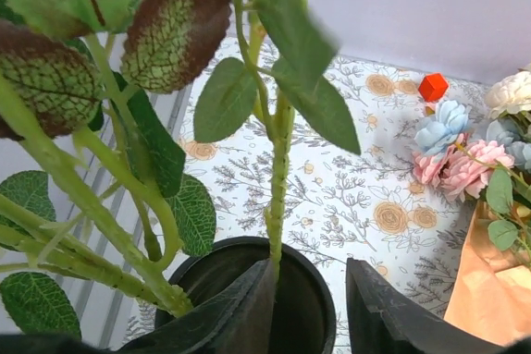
Prompt: How far does the arm still need to advance before the fingertips are even with the red block near (433, 87)? In inches, please.
Response: Close to 15 inches.

Prompt: Check the distance from my fingertips to the paper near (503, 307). In inches, please.
Response: That's about 12 inches.

Prompt: Is the red block near (433, 87) rightward of where the gripper currently is? (yes/no)
Response: yes

